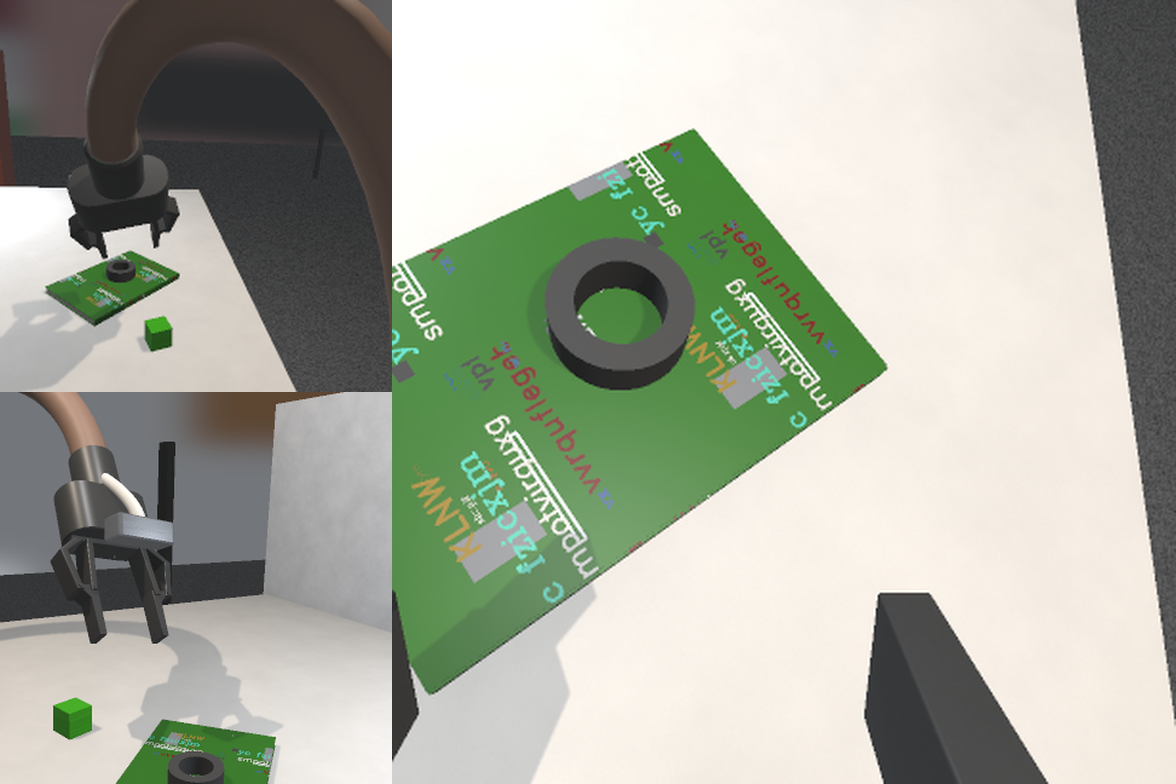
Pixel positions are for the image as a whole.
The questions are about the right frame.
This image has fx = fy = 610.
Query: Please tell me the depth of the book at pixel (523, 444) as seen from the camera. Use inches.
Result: 7.7 inches
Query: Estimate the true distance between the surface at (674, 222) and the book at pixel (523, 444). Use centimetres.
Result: 10.7 centimetres
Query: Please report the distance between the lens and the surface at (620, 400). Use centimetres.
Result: 21.1 centimetres
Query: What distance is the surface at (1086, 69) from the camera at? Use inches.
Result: 54.8 inches
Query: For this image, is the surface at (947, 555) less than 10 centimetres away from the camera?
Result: No
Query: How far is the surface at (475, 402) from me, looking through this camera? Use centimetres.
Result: 19.6 centimetres
